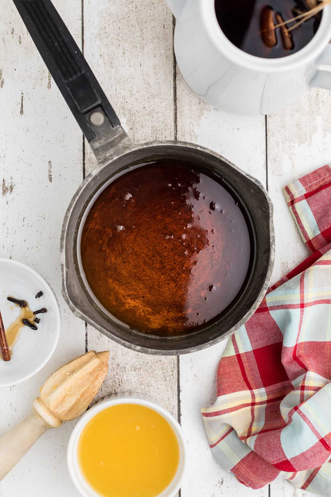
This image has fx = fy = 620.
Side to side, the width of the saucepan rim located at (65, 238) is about 15.7cm.
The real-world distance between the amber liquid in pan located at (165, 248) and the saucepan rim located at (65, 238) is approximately 9.2cm.
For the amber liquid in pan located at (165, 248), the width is 13.7cm.
